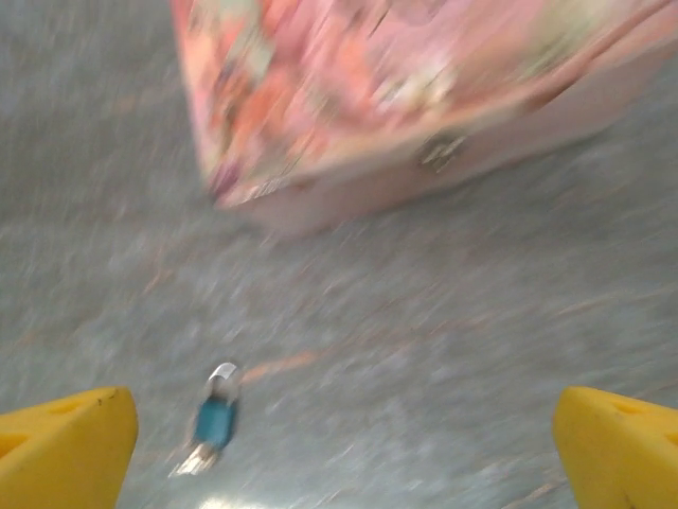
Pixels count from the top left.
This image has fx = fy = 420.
### How far apart, point to point, are the key at (195, 459) and the surface at (535, 383) in cm? Answer in a sentence.
It comes to 22.2 cm.

### How far is the surface at (235, 144) from me, looking through this camera in cm? Answer in a sentence.
The camera is 21.9 cm from the surface at (235, 144).

### Quick one: depth of the key at (195, 459) in cm? Tell me briefly.
27.4 cm from the camera.

### Checking: how far is the surface at (147, 486) from my camera right now in cm? Answer in a sentence.
I'd estimate 27.8 cm.

### Estimate how far from the lens the surface at (479, 288) is. (Unit: cm) Tell me briefly.
Close to 25.8 cm.

### Depth of the surface at (648, 172) from the viewer in cm? Tell me briefly.
25.0 cm or so.

### Give me the range from the camera to the surface at (535, 383). (Unit: cm) Tell me briefly.
Around 23.9 cm.

